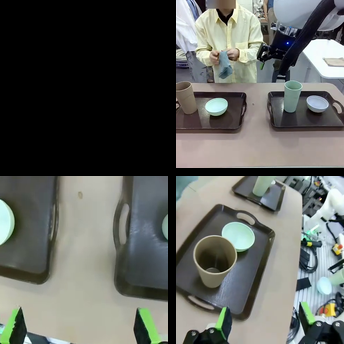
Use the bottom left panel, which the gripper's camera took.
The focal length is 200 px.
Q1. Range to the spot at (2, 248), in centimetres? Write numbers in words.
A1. Forty-eight centimetres

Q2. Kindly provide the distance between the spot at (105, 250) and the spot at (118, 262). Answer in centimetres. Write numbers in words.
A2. Four centimetres

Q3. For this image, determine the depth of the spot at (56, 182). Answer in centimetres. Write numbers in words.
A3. Forty-two centimetres

